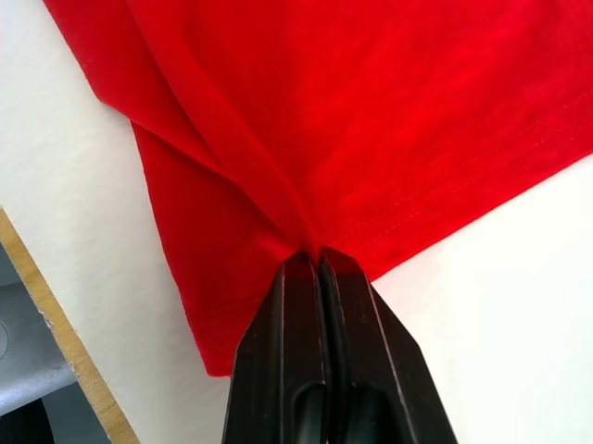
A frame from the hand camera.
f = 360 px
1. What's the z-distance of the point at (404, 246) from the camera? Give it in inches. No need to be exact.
about 5 inches
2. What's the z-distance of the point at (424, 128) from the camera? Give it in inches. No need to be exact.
about 5 inches
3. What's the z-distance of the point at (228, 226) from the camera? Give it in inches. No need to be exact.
about 4 inches
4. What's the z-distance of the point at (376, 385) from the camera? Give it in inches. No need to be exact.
about 2 inches
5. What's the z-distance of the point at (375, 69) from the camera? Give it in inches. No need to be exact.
about 6 inches
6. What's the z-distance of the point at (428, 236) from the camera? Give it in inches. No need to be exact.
about 5 inches
